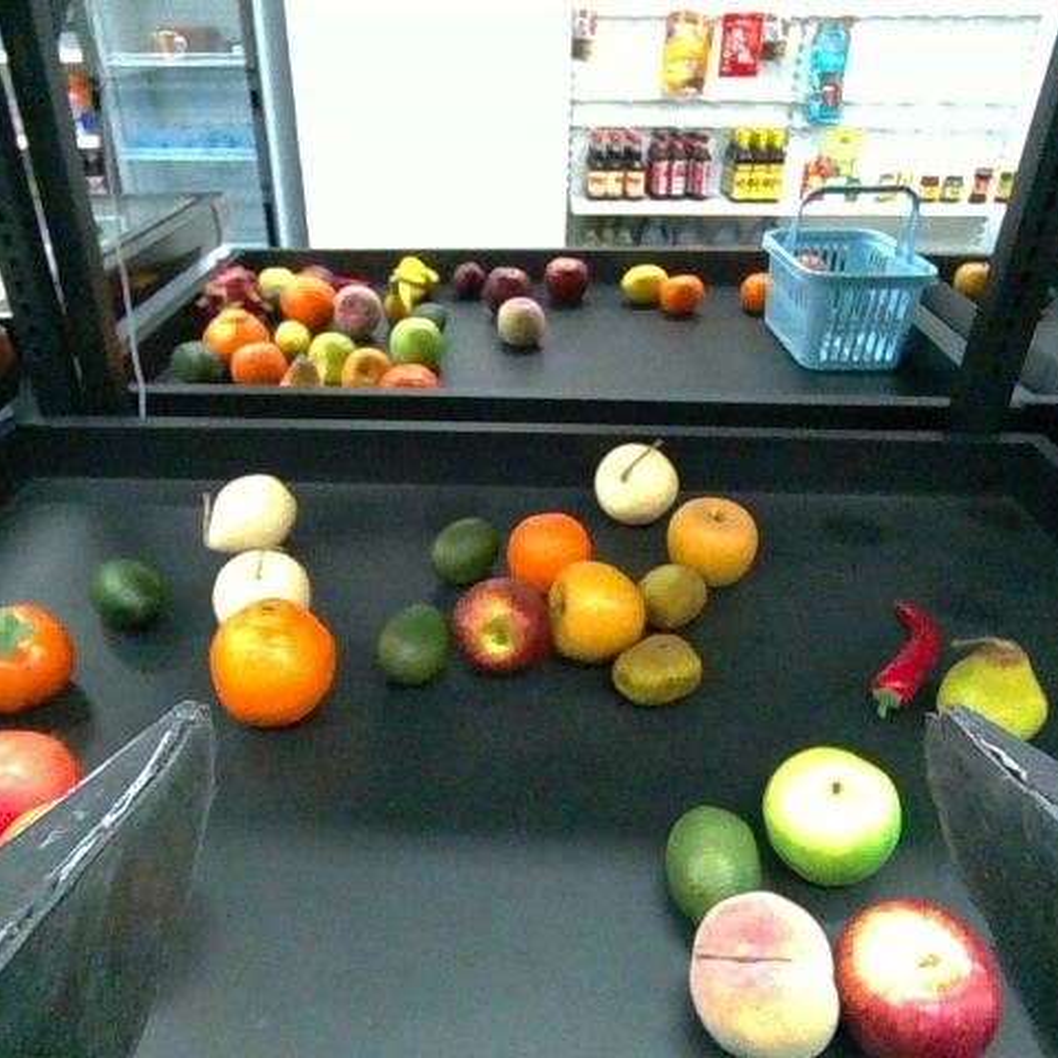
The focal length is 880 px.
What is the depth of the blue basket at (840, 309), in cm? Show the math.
Actual span ≈ 26.8 cm
Edge pixels: (770, 277), (935, 277)
Apparent span = 935 - 770 = 165 px
Depth = focal length · actual span / apparent span = 880 · 26.8 / 165 = 142.9 cm
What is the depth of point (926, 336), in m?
1.371
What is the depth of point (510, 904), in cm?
55.4
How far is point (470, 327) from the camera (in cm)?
164.0
